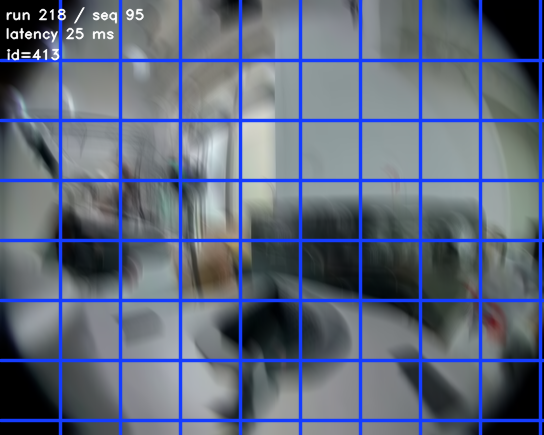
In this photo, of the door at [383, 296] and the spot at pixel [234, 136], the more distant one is the spot at pixel [234, 136].
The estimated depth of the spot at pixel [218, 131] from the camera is 202.6 centimeters.
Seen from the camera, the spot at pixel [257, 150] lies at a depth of 165.2 centimeters.
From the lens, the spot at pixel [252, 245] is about 36.1 centimeters away.
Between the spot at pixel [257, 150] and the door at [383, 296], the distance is 187.0 centimeters.
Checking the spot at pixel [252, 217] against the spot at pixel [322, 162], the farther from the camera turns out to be the spot at pixel [322, 162].
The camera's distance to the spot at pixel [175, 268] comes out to 110.2 centimeters.
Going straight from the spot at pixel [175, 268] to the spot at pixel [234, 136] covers 203.6 centimeters.
